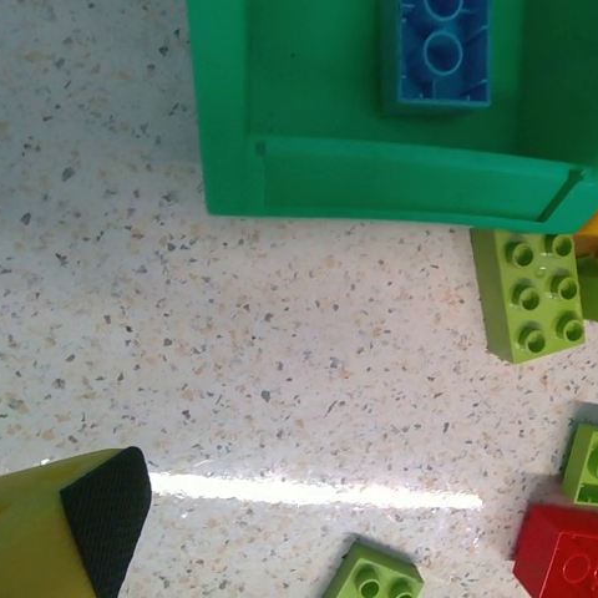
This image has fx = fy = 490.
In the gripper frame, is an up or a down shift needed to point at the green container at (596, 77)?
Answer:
up
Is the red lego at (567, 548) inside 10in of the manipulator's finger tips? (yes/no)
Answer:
Yes
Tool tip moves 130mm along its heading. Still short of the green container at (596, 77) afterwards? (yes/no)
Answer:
No
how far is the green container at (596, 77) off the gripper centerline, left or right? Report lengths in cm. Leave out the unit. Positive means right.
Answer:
6.4
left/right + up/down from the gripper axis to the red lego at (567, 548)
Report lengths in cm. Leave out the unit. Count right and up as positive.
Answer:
[7.7, -10.5]
